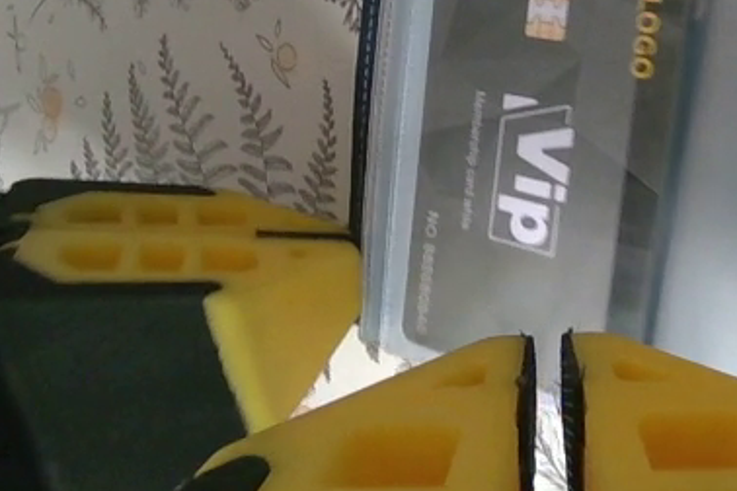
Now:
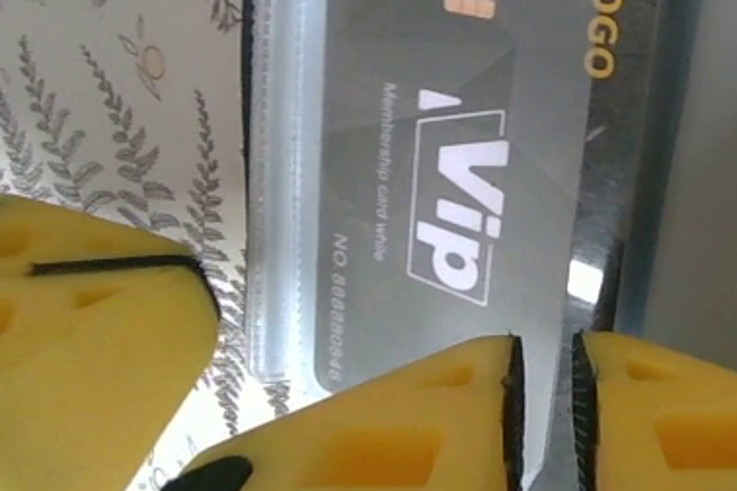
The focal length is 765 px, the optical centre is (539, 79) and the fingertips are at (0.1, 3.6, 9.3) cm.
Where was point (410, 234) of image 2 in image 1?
[492, 205]
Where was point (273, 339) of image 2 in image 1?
[371, 299]
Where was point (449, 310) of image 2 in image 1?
[521, 264]
